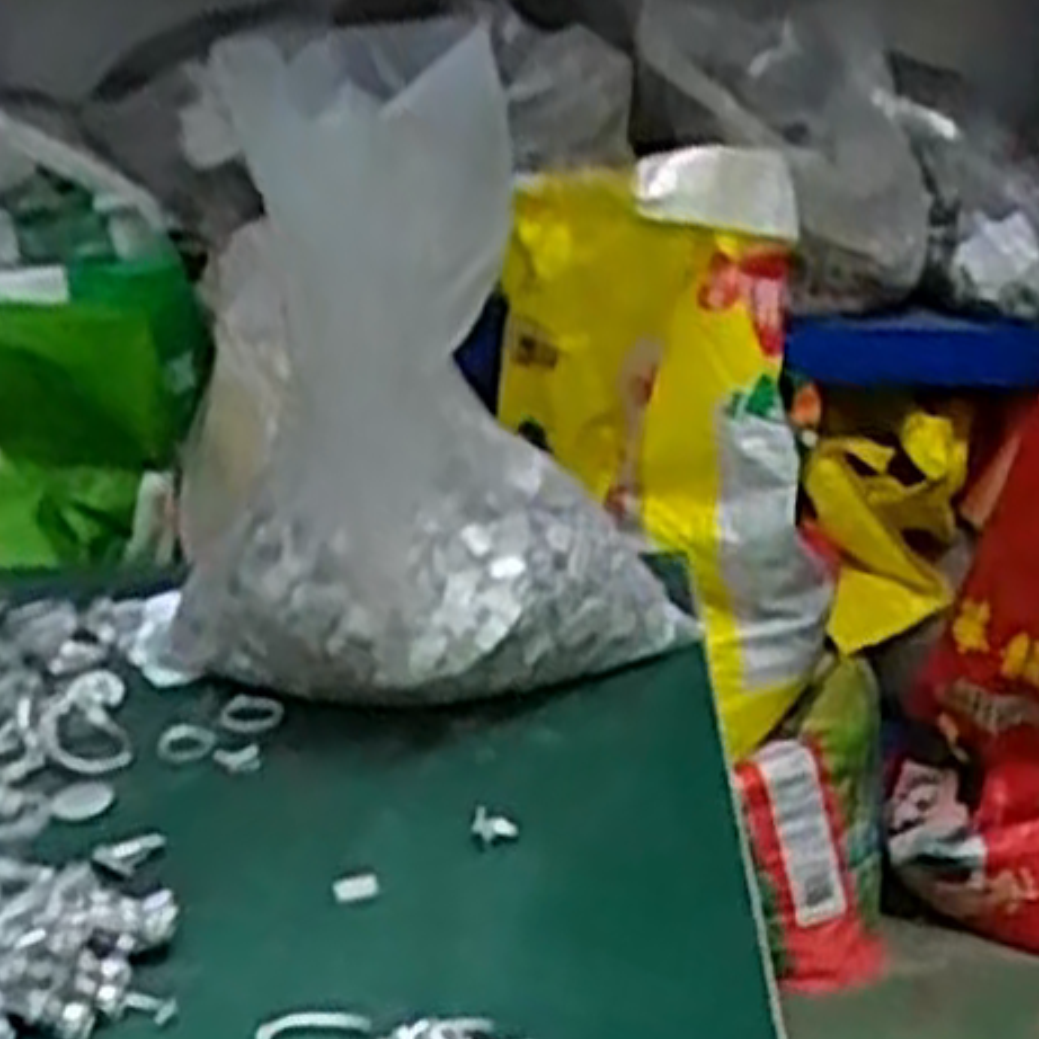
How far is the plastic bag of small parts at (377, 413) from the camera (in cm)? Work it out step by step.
Opposite edges: (432, 21), (432, 702)
Real size ≈ 22.6 cm
Size in the image = 702 - 21 = 681 px
Focal length ≈ 1770 px
Depth = focal length · real size / size in the image = 1770 · 22.6 / 681 = 58.7 cm
